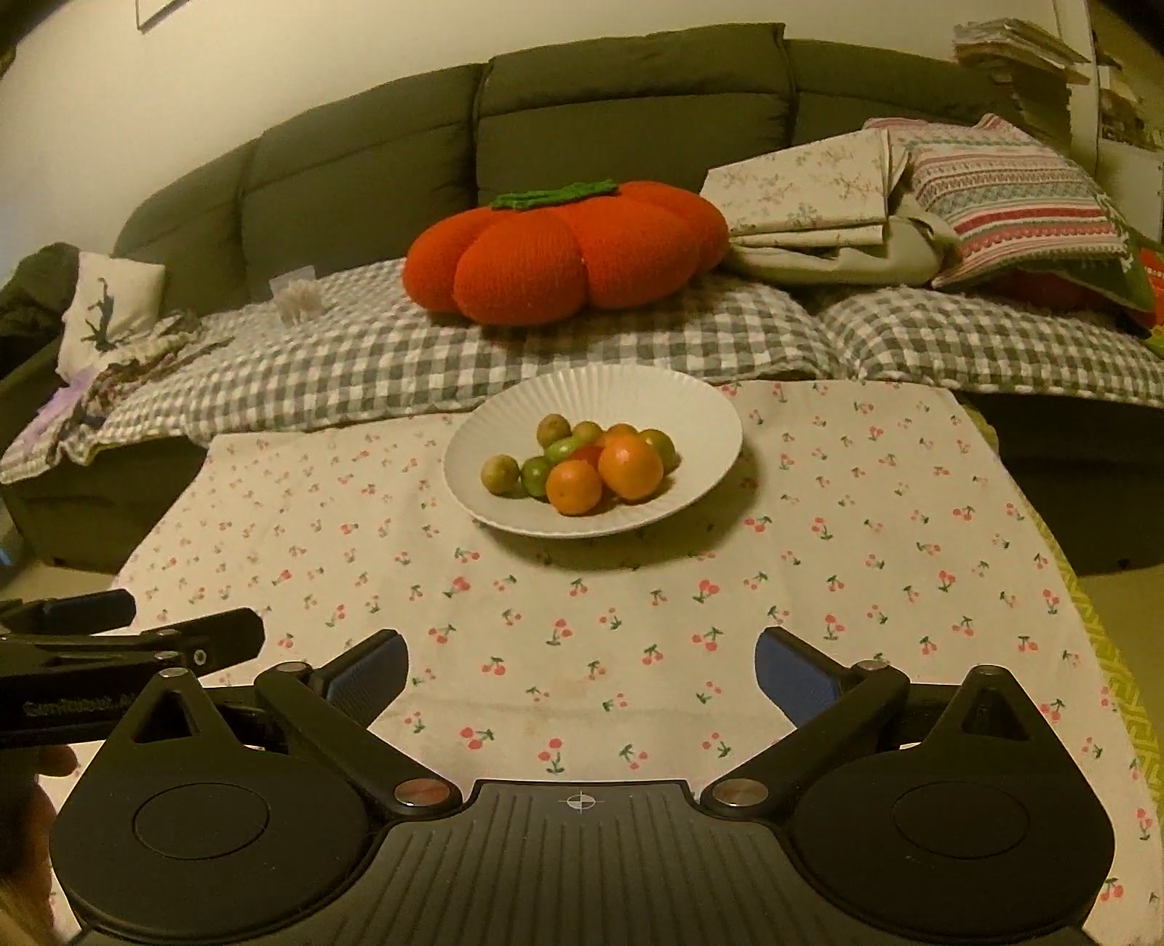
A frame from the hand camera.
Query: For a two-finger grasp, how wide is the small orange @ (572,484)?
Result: 36 mm, roughly.
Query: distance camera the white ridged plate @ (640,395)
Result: Maybe 446 mm.
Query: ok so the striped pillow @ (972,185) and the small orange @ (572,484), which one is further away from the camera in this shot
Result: The striped pillow is deeper.
